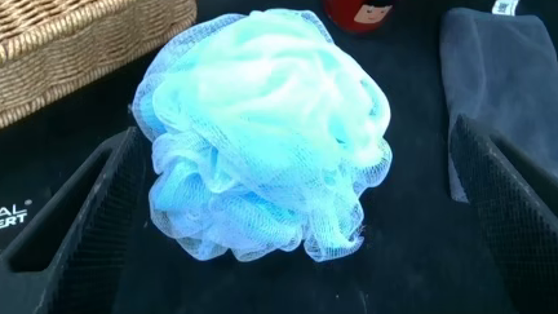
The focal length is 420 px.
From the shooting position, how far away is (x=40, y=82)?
0.785 feet

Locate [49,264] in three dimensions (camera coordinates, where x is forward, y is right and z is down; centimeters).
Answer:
(7.6, -4.2, 2.0)

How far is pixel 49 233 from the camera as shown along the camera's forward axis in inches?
3.24

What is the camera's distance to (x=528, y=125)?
338mm

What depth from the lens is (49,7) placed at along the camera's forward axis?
0.277 m

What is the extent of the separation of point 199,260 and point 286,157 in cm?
10.4

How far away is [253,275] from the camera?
0.259m

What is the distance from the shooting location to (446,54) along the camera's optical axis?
357 mm

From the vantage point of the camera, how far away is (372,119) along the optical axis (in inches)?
8.69

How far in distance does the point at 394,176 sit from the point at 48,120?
240mm

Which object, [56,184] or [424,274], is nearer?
[56,184]

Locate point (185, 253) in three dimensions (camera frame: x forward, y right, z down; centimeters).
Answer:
(25.2, -5.7, 5.9)

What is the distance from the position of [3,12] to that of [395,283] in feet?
1.040

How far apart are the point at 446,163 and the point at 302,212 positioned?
170 millimetres

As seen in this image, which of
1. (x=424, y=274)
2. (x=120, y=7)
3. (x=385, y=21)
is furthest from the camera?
(x=385, y=21)

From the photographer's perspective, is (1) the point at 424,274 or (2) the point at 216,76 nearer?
(2) the point at 216,76

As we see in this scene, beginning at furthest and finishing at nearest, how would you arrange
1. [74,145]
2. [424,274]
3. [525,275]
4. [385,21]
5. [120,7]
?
[385,21] → [424,274] → [74,145] → [120,7] → [525,275]

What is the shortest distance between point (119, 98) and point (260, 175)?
5.72 inches

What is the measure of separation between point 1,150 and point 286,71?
0.595 feet

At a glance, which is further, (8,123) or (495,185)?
(8,123)

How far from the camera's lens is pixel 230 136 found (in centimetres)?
18.7

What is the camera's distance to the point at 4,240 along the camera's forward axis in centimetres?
21.8

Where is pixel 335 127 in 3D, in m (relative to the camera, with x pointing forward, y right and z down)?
(0.200, 0.027, -0.014)
